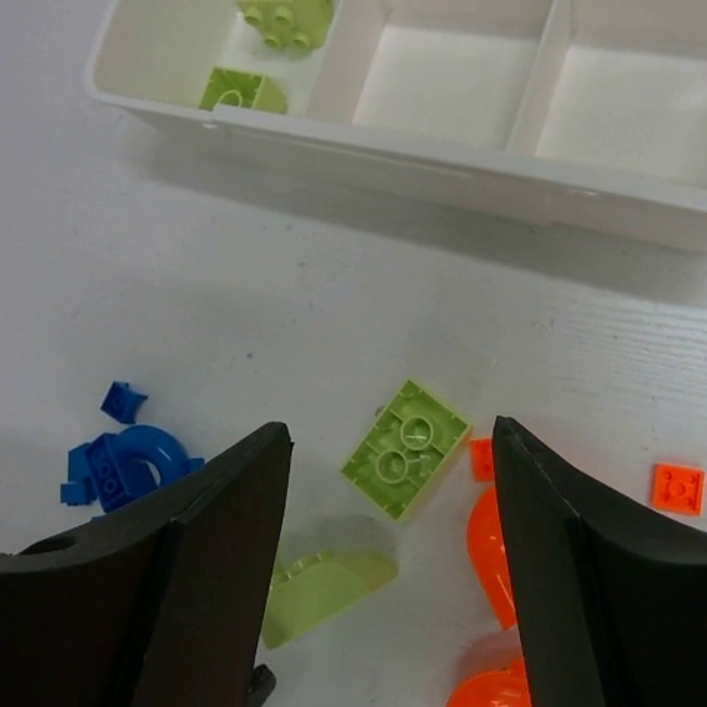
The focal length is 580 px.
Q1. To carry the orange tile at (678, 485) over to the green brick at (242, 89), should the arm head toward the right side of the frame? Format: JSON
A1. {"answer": "no"}

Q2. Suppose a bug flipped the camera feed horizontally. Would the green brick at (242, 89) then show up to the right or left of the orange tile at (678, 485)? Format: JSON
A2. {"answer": "right"}

